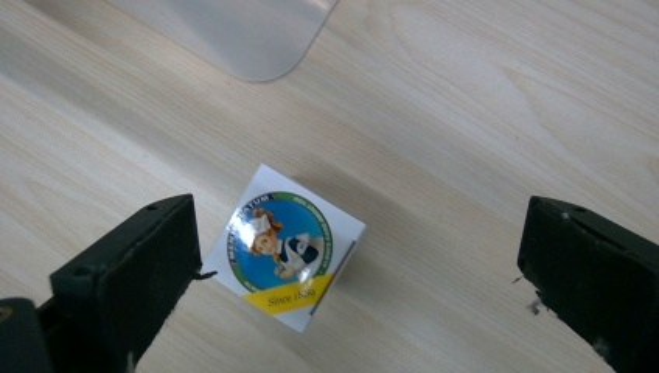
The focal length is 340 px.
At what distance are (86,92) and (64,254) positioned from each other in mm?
94

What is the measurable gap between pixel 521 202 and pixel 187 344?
19.8 centimetres

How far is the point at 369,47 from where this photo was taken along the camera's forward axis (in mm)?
186

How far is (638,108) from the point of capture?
0.581ft

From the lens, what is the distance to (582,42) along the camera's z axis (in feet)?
0.590

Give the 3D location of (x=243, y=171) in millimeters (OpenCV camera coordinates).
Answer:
(-47, -8, 188)

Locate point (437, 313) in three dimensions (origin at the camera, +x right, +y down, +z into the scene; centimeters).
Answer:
(5.8, 6.8, 18.0)

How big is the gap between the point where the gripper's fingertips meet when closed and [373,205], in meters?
0.073

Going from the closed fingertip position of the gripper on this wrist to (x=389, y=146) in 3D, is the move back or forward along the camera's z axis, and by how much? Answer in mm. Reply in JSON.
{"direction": "forward", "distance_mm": 72}

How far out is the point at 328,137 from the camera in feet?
0.609

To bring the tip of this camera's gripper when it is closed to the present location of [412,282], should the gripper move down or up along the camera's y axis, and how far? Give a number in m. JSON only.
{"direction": "down", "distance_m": 0.045}

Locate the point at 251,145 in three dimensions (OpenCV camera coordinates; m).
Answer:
(-0.043, -0.023, 0.188)

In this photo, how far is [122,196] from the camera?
191 mm

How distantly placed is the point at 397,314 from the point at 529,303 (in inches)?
2.75

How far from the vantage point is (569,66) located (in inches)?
7.08

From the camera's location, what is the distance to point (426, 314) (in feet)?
0.591

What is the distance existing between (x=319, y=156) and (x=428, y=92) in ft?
0.225

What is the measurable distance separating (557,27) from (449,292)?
0.506ft

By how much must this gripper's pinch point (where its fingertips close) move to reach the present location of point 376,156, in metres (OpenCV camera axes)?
(0.017, -0.023, 0.072)

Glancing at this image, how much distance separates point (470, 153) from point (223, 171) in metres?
0.135

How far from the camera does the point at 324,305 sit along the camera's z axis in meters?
0.183

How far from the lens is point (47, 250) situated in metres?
0.193
